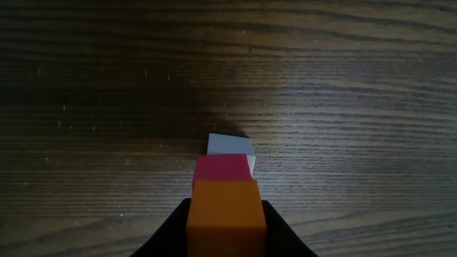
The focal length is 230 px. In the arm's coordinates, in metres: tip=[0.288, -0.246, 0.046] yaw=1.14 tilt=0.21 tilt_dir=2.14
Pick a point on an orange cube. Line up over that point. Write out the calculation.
Orange cube: at (225, 213)
Going straight down, the gripper lands at: (224, 214)
Error right in the picture ≈ -0.001 m
Error up in the picture ≈ 0.012 m
Picture right, in the arm's axes = (cos(yaw), sin(yaw)) = (cos(1.14), sin(1.14)) = (0.418, 0.909)
Picture up, in the arm's axes = (-sin(yaw), cos(yaw)) = (-0.909, 0.418)
Move = error right × picture right + error up × picture up = -0.001 × (0.418, 0.909) + 0.012 × (-0.909, 0.418) = (-0.011, 0.004) m
Goal = tip + move = (0.288, -0.246) + (-0.011, 0.004) = (0.277, -0.242) m
Length of the move = √((-0.011)² + 0.004²) = 0.012 m
Lined up before the move (within 0.02 m)? 0.012 < 0.02, so yes
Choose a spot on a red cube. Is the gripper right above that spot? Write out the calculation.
Red cube: at (223, 169)
Going straight down, the gripper lands at: (224, 214)
Error right in the picture ≈ 0.000 m
Error up in the picture ≈ 0.012 m
Picture right, in the arm's axes = (cos(yaw), sin(yaw)) = (cos(1.14), sin(1.14)) = (0.418, 0.909)
Picture up, in the arm's axes = (-sin(yaw), cos(yaw)) = (-0.909, 0.418)
Move = error right × picture right + error up × picture up = 0.000 × (0.418, 0.909) + 0.012 × (-0.909, 0.418) = (-0.011, 0.005) m
Goal = tip + move = (0.288, -0.246) + (-0.011, 0.005) = (0.277, -0.241) m
Length of the move = √((-0.011)² + 0.005²) = 0.012 m
Lined up (within 0.02 m)? 0.012 < 0.02, so yes
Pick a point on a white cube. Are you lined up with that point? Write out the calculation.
White cube: at (231, 145)
Going straight down, the gripper lands at: (224, 214)
Error right in the picture ≈ 0.007 m
Error up in the picture ≈ 0.014 m
Picture right, in the arm's axes = (cos(yaw), sin(yaw)) = (cos(1.14), sin(1.14)) = (0.418, 0.909)
Picture up, in the arm's axes = (-sin(yaw), cos(yaw)) = (-0.909, 0.418)
Move = error right × picture right + error up × picture up = 0.007 × (0.418, 0.909) + 0.014 × (-0.909, 0.418) = (-0.010, 0.012) m
Goal = tip + move = (0.288, -0.246) + (-0.010, 0.012) = (0.278, -0.234) m
Length of the move = √((-0.010)² + 0.012²) = 0.016 m
Lined up (within 0.02 m)? 0.016 < 0.02, so yes
